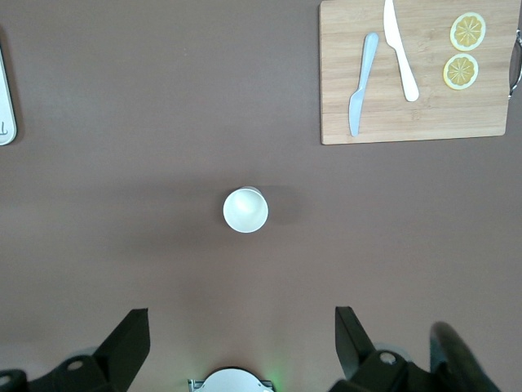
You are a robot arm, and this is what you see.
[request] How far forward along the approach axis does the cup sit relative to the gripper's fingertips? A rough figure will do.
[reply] 42 centimetres
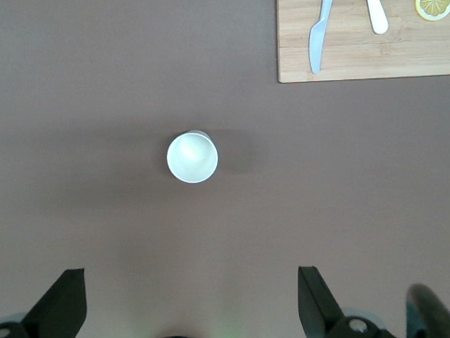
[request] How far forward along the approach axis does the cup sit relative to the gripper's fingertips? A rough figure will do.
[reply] 42 centimetres
